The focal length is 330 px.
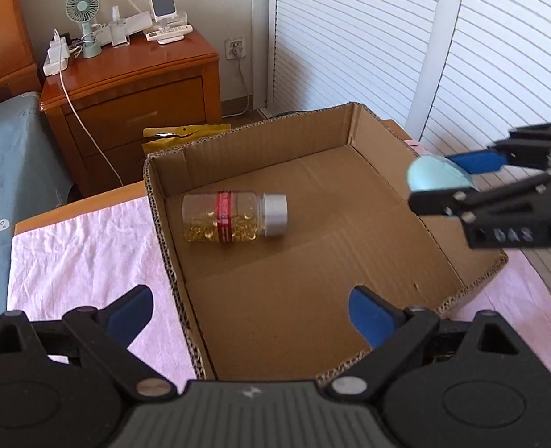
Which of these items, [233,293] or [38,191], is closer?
[233,293]

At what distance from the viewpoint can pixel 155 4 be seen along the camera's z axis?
724 millimetres

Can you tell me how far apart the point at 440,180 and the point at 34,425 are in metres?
0.239

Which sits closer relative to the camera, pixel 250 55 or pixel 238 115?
pixel 250 55

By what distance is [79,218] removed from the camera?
0.327 meters

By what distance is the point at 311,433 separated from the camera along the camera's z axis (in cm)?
4.9

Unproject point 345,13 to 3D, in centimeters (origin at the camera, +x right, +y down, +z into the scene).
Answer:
(19.6, -55.0, 73.4)

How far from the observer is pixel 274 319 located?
0.850 ft

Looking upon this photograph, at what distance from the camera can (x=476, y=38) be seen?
424 mm

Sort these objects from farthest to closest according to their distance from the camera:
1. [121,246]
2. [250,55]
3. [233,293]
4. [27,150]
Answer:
[250,55], [27,150], [121,246], [233,293]

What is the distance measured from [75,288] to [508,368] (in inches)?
13.17

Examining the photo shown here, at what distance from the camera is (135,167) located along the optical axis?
2.927 ft

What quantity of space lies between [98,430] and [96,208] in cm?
35.0

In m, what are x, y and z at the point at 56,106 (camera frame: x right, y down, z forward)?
(-0.519, -0.278, 0.630)

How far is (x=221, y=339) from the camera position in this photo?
24.6 centimetres

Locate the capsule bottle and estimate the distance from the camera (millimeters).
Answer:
[234,216], 273 millimeters

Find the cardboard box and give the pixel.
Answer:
[344,249]

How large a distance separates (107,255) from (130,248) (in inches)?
1.00

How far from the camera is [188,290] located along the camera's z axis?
0.269 m
